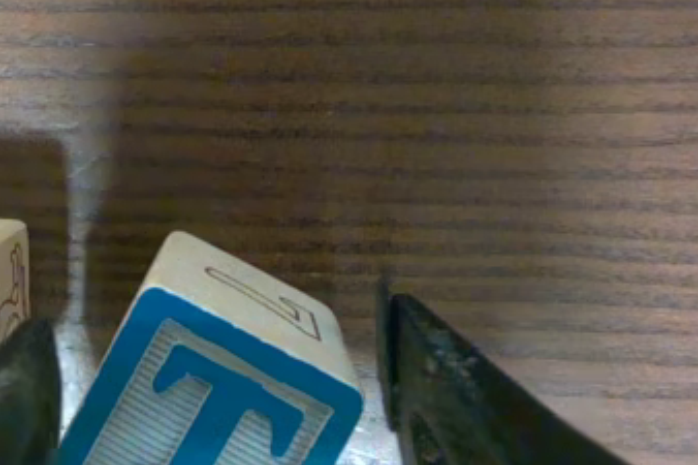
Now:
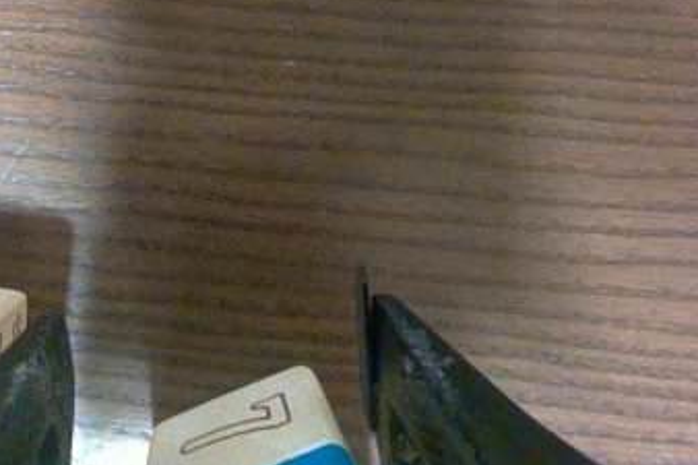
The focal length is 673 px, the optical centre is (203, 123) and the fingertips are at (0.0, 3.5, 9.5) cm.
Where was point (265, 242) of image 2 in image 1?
[270, 150]
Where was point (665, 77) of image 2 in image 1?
out of view
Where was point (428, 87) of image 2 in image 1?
out of view
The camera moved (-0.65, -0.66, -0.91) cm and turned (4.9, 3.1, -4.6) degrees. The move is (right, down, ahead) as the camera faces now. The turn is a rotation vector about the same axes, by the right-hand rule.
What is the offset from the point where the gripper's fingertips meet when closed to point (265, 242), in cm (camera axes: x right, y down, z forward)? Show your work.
In image 1: (270, 150)
Lens distortion: small
Without the rotation = (270, 150) rotated by (-4.9, -3.1, 4.6) degrees = (229, 212)
Disparity in x = 229 - 265 = -36 px
Pixels from centre = 229 - 203 = 26 px
Depth = (focal length × move right - pixels from centre × move ahead) / disparity = (673 × (-0.65) - 26 × (-0.91)) / (-36) = (-437.45 - (-23.66)) / (-36) = -413.79 / (-36) = 11.5 cm
Right of the camera = (x - centre x) × depth / focal length = (265 - 203) × 11.5 / 673 = 1.1 cm
Down from the camera = (y - centre y) × depth / focal length = (242 - 123) × 11.5 / 673 = 2.0 cm
Offset = (right, down, depth) - fingertips = (1.1, 2.0, 11.5) - (0.0, 3.5, 9.5) = (1.1, -1.5, 2.0) cm
Between the fingers? no
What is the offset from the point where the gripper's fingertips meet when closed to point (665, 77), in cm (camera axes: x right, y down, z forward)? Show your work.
In image 1: out of view, so can't triangulate
Depth ≈ 11.6 cm
Right of the camera = (x - centre x) × depth / focal length = (665 - 203) × 11.6 / 673 = 8.0 cm
Down from the camera = (y - centre y) × depth / focal length = (77 - 123) × 11.6 / 673 = -0.8 cm
Offset = (right, down, depth) - fingertips = (8.0, -0.8, 11.6) - (0.0, 3.5, 9.5) = (8.0, -4.3, 2.1) cm
Between the fingers? no
